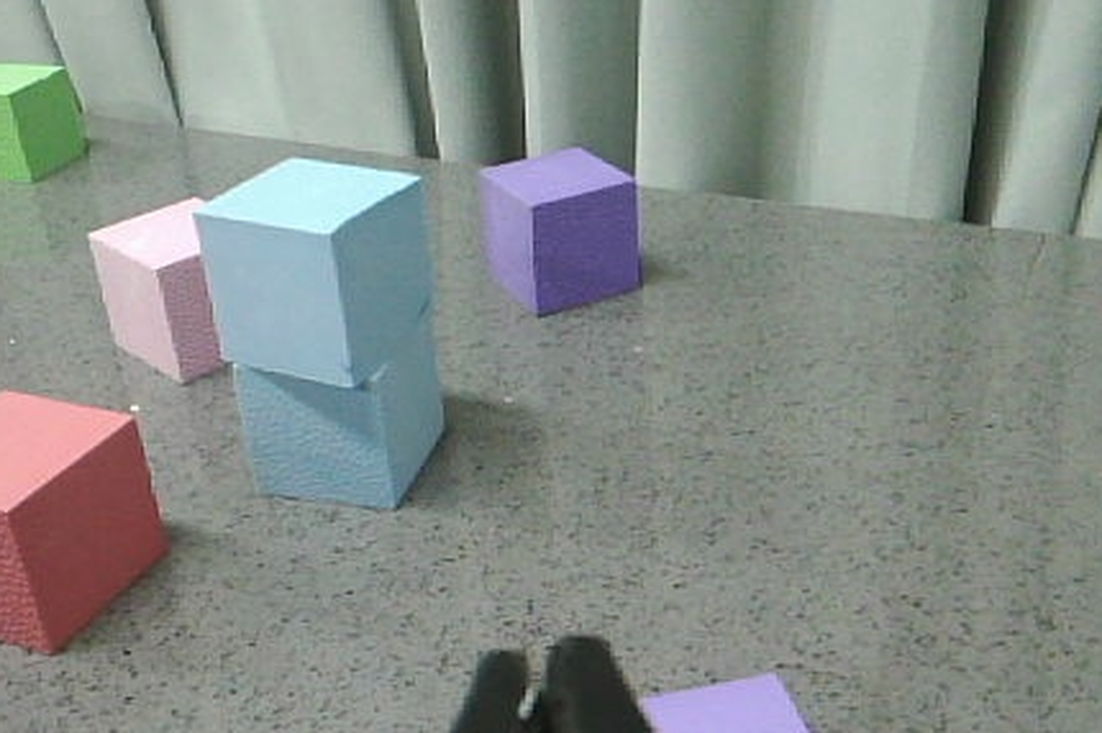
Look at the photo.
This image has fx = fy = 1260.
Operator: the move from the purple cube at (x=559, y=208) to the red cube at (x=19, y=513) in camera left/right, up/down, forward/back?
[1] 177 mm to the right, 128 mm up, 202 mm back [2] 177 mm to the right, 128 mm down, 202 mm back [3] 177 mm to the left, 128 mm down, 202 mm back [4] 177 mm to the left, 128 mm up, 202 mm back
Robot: [3]
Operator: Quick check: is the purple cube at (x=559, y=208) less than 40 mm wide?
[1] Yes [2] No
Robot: [2]
